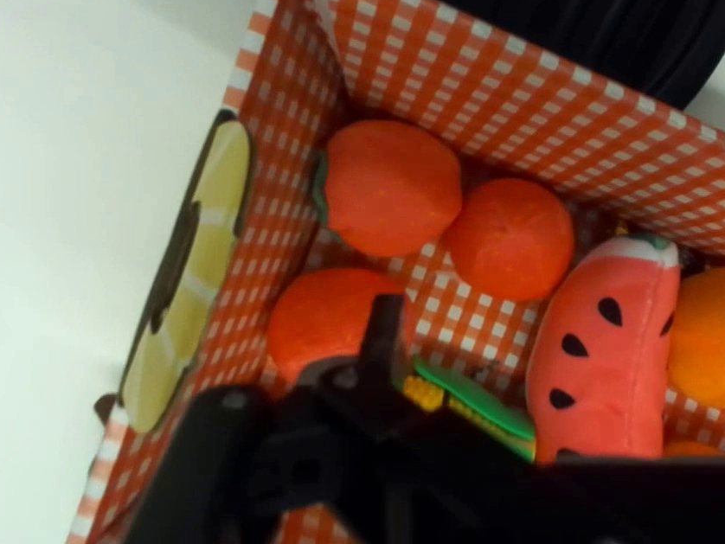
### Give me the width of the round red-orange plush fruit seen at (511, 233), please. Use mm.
46

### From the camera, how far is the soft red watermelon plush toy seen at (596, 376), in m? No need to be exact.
0.24

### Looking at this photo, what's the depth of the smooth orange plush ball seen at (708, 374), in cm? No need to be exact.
25

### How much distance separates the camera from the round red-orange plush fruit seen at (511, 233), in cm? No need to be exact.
23

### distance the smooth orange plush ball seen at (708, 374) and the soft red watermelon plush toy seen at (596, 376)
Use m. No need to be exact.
0.05

